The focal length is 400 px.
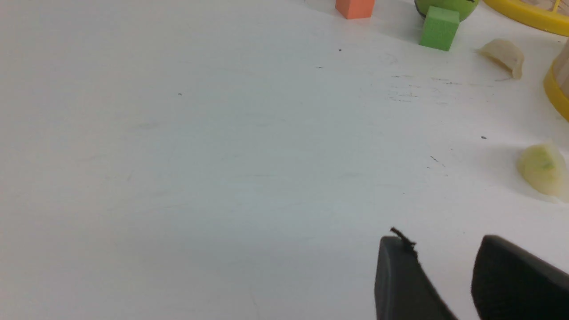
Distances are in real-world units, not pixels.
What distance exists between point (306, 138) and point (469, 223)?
13.6cm

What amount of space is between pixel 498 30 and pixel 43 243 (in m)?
0.56

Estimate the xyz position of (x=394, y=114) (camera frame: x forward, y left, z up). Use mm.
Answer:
(367, -98, 47)

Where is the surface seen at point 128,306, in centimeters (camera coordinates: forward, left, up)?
(21.2, 8.3, -7.4)

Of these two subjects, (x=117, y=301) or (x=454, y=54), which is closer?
(x=117, y=301)

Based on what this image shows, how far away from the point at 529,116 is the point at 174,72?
1.120 feet

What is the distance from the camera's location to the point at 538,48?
0.51m

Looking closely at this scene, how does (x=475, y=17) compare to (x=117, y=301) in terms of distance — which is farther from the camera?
(x=475, y=17)

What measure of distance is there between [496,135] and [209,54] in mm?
283

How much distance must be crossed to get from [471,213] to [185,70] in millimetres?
276

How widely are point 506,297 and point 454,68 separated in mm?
389

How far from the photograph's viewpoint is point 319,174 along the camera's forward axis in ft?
0.98

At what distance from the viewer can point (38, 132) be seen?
0.30 m

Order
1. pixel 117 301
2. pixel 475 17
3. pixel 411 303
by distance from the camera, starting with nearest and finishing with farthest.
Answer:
1. pixel 411 303
2. pixel 117 301
3. pixel 475 17

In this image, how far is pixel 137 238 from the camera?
0.24 m

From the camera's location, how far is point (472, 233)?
274 millimetres

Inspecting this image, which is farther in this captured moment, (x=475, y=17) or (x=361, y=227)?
(x=475, y=17)

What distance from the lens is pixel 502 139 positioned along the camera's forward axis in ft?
1.17

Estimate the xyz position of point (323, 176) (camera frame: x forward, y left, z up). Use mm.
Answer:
(298, -27, -9)

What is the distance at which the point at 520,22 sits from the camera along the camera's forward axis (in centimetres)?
55.2

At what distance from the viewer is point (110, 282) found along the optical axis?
8.69 inches

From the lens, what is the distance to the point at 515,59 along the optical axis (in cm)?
44.2

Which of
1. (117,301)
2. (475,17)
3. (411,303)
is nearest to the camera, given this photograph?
(411,303)
